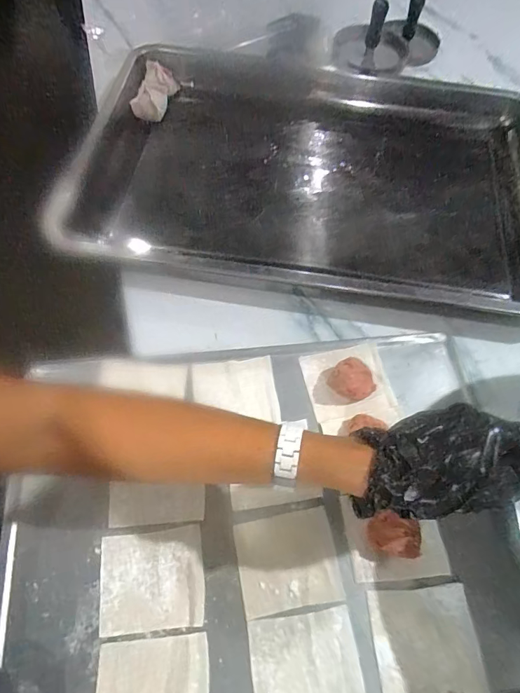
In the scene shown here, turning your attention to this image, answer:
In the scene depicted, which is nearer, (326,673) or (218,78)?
(326,673)

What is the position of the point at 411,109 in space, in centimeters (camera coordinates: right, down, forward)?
(22.4, -35.0, 64.5)

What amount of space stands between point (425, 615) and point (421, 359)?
0.802 feet

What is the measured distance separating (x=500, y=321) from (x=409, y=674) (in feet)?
1.190

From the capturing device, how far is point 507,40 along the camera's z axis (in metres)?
0.784

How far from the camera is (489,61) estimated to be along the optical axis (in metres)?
0.743

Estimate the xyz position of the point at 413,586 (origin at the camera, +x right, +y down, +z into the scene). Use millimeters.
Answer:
(133, 208, 360)

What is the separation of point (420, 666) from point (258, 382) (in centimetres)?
27.4

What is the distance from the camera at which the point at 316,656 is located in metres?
0.332

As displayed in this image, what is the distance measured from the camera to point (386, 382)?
44.7 centimetres

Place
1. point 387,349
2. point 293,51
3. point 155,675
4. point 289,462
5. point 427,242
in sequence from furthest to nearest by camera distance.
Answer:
point 293,51 > point 427,242 > point 387,349 > point 155,675 > point 289,462

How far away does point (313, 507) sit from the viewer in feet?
1.268

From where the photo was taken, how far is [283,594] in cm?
35.1

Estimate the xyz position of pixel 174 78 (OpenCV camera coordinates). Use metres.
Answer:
(-0.123, -0.386, 0.631)

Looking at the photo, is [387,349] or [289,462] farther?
[387,349]

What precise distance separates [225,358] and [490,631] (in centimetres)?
33.6

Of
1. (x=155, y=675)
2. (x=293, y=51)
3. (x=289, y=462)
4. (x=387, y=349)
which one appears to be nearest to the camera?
(x=289, y=462)

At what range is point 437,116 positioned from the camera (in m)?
0.639

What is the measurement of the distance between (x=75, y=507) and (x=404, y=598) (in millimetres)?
300

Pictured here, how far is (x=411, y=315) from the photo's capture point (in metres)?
0.487

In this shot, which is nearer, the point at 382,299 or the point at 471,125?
the point at 382,299

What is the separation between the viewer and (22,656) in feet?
1.058

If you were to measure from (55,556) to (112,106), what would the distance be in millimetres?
565
